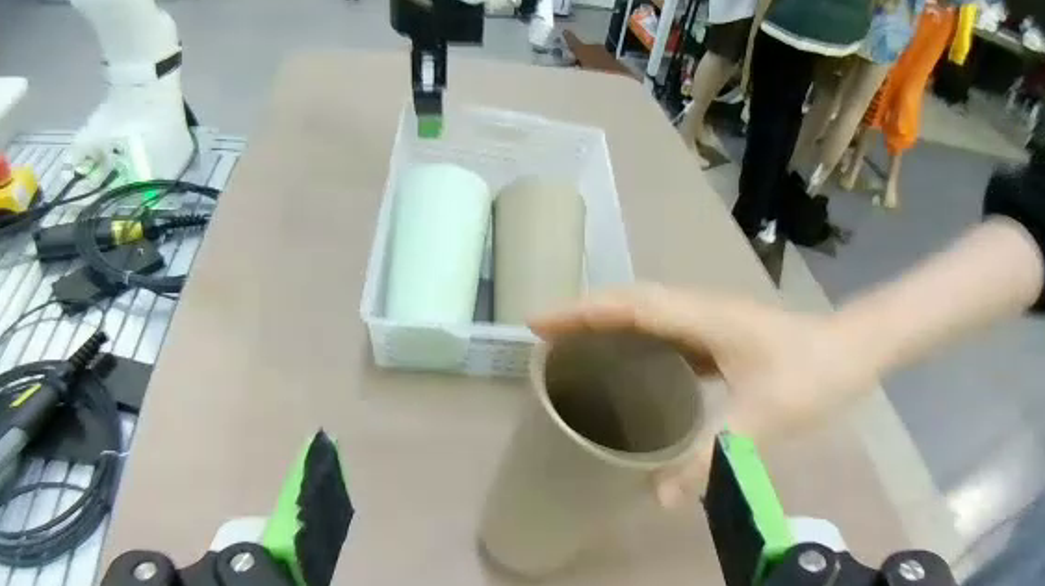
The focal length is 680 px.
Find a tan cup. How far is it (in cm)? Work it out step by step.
Pixel: (539, 212)
Edges: (494, 251), (583, 251)
Apparent size = 583 - 494 = 89 px
Real size ~ 7.4 cm
Depth = focal length * real size / apparent size = 680 * 7.4 / 89 = 56.5 cm
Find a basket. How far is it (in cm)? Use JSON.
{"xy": [505, 147], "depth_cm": 69.0}
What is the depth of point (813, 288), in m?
2.165
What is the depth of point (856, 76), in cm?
209.0
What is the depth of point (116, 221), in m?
0.769
